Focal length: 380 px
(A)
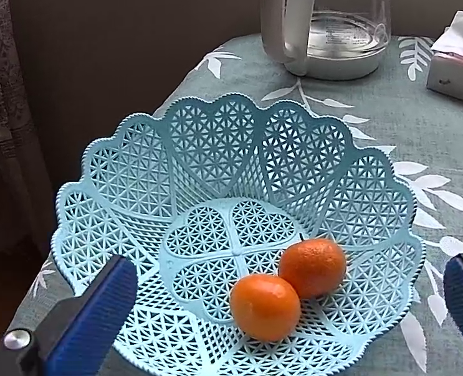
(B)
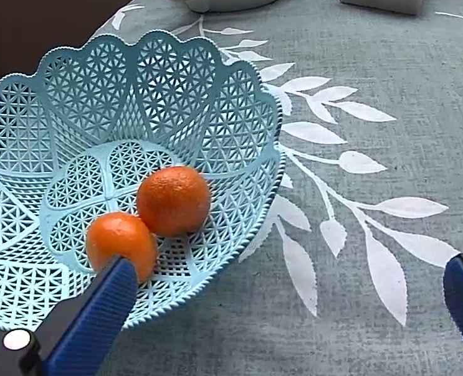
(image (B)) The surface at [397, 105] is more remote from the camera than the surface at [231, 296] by 7.1 cm.
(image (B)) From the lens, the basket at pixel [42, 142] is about 25.6 cm away.
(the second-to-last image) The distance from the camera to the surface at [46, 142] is 102.0 cm.
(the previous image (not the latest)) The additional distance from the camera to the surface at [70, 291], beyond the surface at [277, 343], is 3.5 cm.
